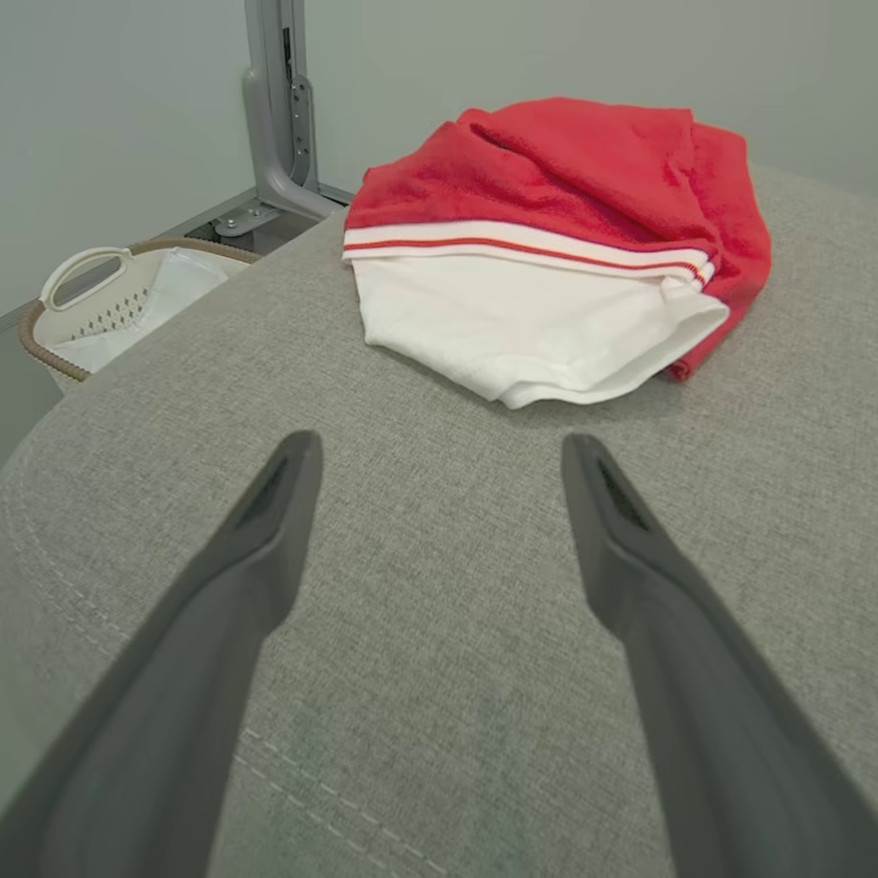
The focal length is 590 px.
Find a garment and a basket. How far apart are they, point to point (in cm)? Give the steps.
Garment: at (555, 245), depth ≈ 26.1 cm
Basket: at (95, 290), depth ≈ 64.5 cm
Offset in the image plane ≈ 42.4 cm
Depth offset = 64.5 − 26.1 = 38.4 cm
Distance = √(offset in the image plane² + depth offset²) = √(42.4² + 38.4²) = 57.2 cm
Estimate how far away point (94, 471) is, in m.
0.201
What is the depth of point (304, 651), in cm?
16.5
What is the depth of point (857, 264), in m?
0.299
